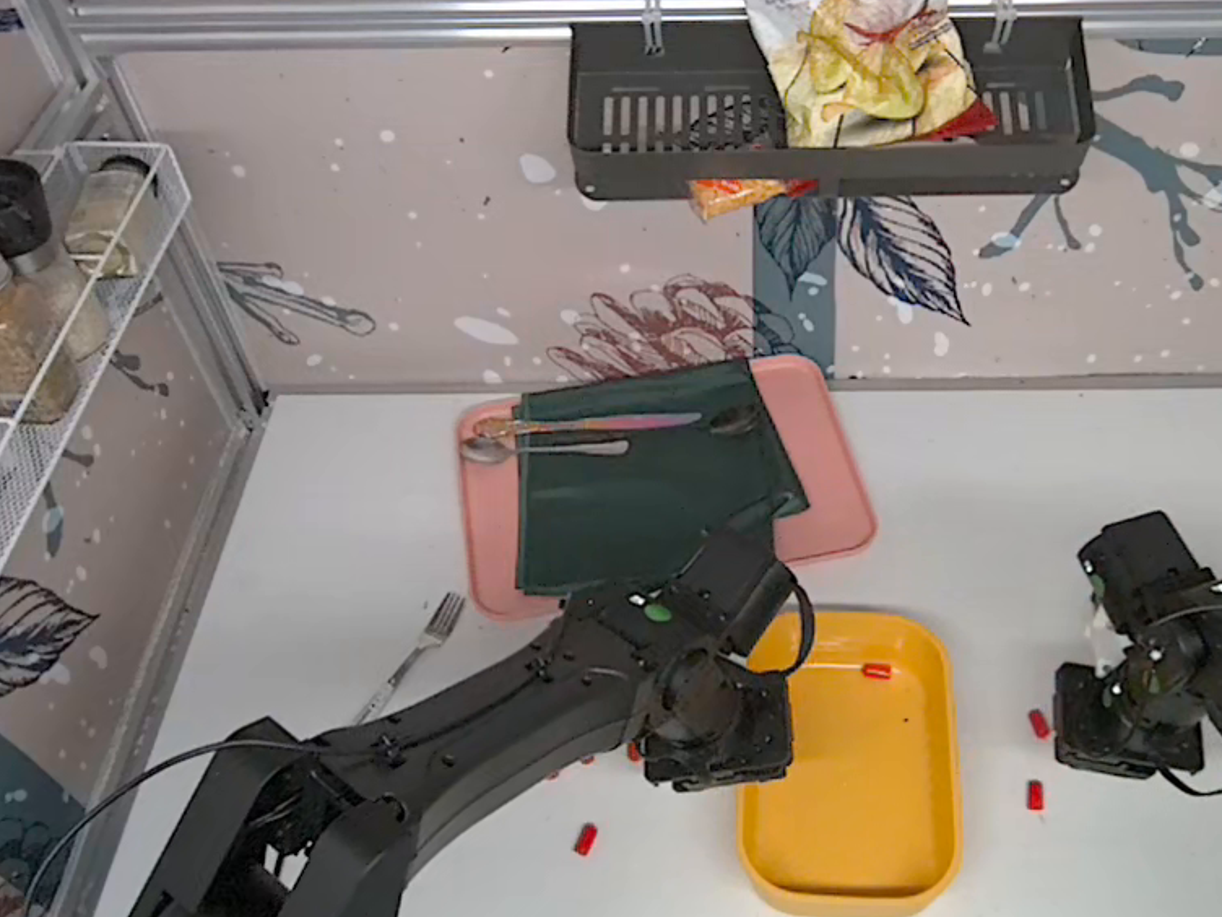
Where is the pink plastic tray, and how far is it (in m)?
(836, 517), 1.111 m
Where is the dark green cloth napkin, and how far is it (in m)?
(577, 514), 1.122 m
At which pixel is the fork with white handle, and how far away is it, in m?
(441, 625), 1.052 m
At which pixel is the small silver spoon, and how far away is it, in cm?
(481, 447), 116.3 cm
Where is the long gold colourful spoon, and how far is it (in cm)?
(493, 421), 120.4 cm
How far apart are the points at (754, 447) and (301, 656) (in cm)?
46.0
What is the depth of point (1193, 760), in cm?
81.4
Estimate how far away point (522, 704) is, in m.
0.559
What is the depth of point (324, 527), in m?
1.120
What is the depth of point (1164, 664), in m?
0.688
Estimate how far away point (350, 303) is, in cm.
121.4
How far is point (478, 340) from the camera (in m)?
1.241
